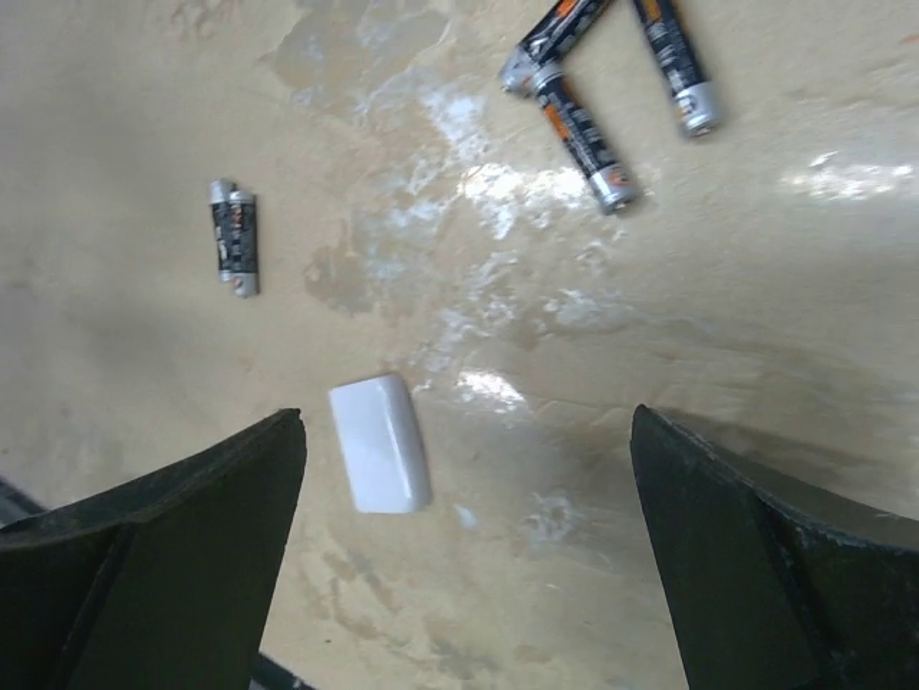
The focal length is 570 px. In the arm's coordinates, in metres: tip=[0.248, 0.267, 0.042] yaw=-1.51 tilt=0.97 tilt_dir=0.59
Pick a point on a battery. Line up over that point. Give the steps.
Battery: pixel (662, 22)
Where the gripper would land: (523, 405)
Error right in the image ≈ 0.044 m
Error up in the image ≈ 0.097 m
Image right, in the arm's axes = (cos(yaw), sin(yaw)) = (cos(-1.51), sin(-1.51)) = (0.061, -0.998)
Image up, in the arm's axes = (-sin(yaw), cos(yaw)) = (0.998, 0.061)
Move = error right · image right + error up · image up = 0.044 · (0.061, -0.998) + 0.097 · (0.998, 0.061) = (0.099, -0.038) m
Target = tip + move = (0.248, 0.267) + (0.099, -0.038) = (0.347, 0.229) m
Length of the move = √(0.099² + (-0.038)²) = 0.106 m
Lined up before moving (within 0.02 m)? 0.106 ≥ 0.02, so no
